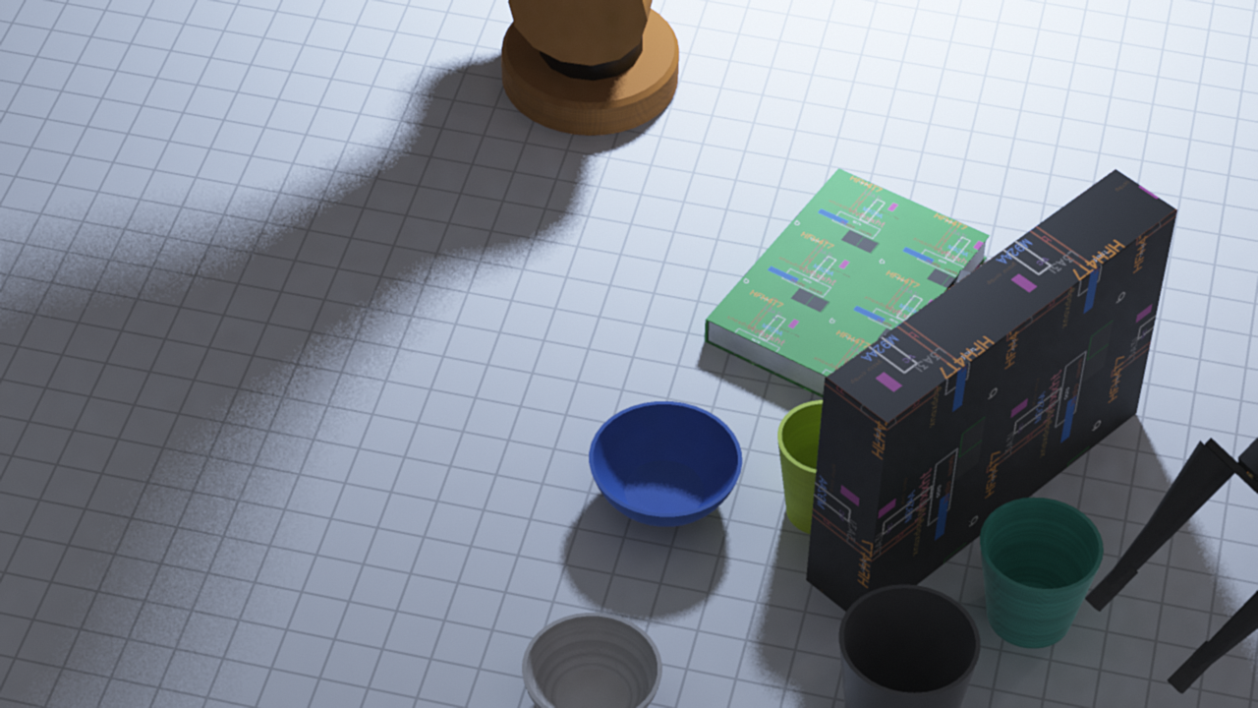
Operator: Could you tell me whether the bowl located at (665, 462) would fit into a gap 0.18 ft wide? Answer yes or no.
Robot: No.
